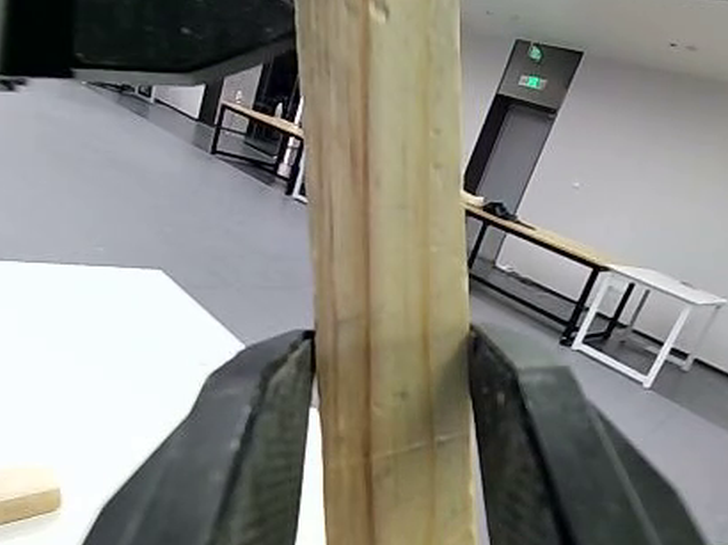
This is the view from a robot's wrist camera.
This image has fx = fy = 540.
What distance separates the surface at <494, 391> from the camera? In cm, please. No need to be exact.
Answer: 8cm
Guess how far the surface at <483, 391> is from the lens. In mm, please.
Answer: 85mm
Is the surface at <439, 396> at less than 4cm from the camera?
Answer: No
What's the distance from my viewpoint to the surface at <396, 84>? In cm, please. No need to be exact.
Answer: 9cm
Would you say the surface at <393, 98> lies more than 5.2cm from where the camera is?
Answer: Yes
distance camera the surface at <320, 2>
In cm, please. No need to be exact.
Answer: 9cm
